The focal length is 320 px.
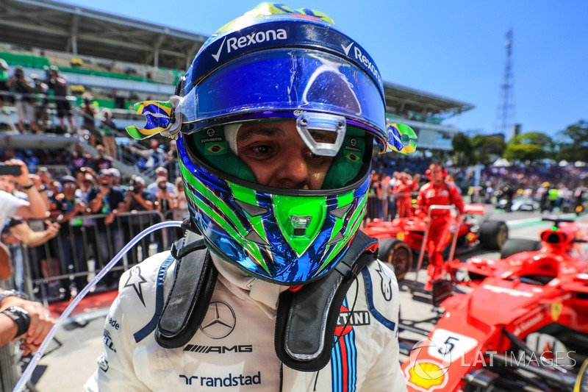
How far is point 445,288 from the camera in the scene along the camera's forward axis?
346cm

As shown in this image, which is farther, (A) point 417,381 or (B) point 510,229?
(B) point 510,229

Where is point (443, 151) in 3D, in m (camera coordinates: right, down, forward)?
(18.76, -5.62, 39.78)

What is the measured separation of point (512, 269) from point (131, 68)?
85.1ft

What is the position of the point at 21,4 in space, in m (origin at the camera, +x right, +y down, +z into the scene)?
(-16.89, -11.85, 19.67)

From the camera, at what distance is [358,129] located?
1062mm

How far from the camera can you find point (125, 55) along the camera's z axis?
2817cm

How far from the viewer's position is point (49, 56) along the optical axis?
64.5 feet

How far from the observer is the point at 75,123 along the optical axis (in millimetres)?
10797

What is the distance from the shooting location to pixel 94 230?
4.68 metres

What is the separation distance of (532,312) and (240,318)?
117 inches

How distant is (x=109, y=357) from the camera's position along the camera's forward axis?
858 millimetres

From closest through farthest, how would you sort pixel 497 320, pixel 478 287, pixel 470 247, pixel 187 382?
pixel 187 382 < pixel 497 320 < pixel 478 287 < pixel 470 247

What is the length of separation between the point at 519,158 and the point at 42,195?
6389 cm

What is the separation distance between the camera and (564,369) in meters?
2.43

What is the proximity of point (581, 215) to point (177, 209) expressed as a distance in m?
18.6

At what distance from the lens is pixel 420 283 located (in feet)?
16.9

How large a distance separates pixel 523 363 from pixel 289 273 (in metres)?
2.47

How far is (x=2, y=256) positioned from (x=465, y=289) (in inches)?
220

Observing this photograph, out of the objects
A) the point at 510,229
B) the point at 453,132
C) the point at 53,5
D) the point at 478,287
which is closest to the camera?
the point at 478,287

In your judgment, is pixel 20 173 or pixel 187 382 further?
pixel 20 173

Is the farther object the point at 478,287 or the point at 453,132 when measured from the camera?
the point at 453,132

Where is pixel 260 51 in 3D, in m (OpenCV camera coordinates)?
(-0.09, -0.41, 0.89)
